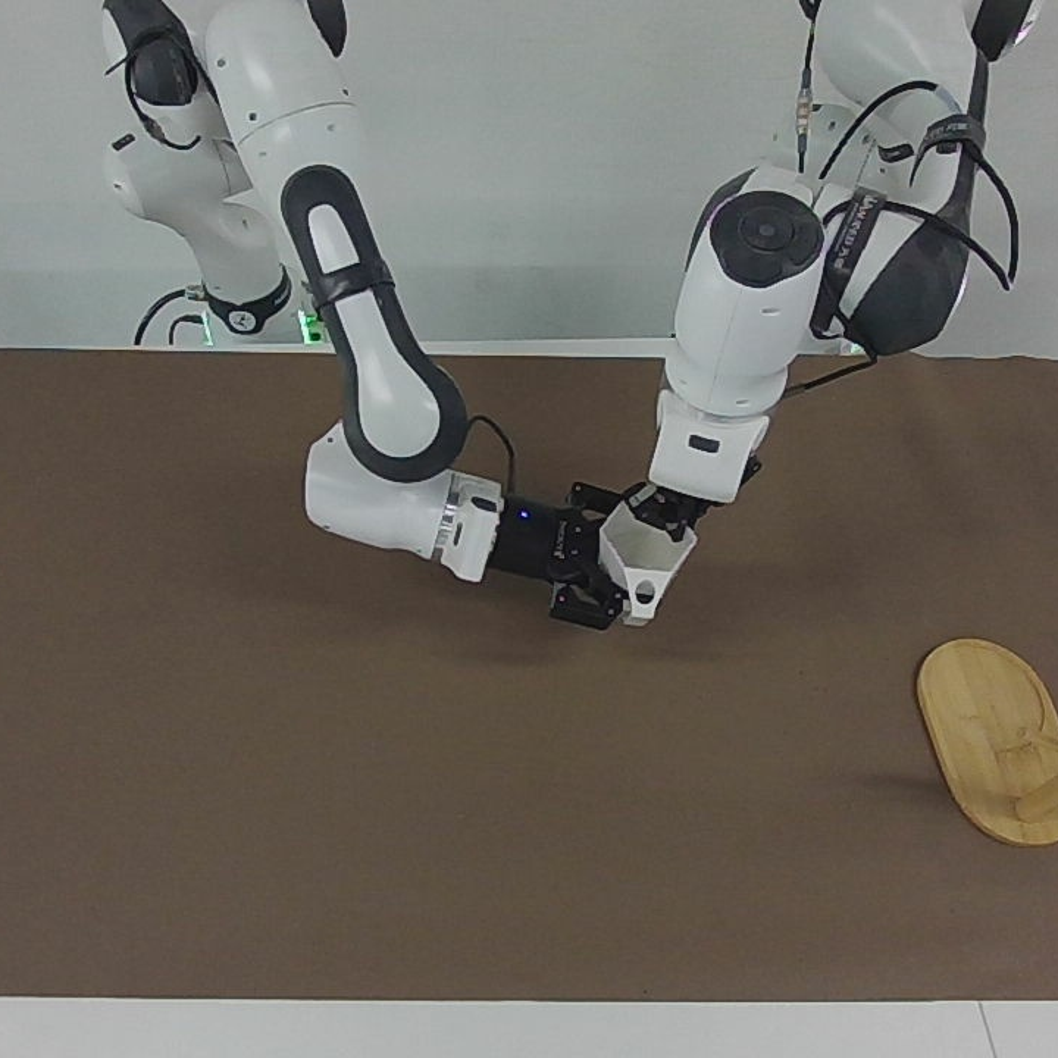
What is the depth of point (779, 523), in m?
1.084
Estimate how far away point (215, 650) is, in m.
0.973
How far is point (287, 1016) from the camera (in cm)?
77.3
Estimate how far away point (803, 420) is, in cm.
117.7
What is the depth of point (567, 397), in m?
1.207
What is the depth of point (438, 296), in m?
1.940
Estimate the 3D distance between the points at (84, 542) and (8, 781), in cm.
28.5
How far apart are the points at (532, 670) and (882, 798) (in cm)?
37.1
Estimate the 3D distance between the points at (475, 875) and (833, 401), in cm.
76.3
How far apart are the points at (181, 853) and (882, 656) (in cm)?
74.2
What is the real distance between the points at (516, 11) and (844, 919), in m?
1.392
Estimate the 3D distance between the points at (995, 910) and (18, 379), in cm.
129.2
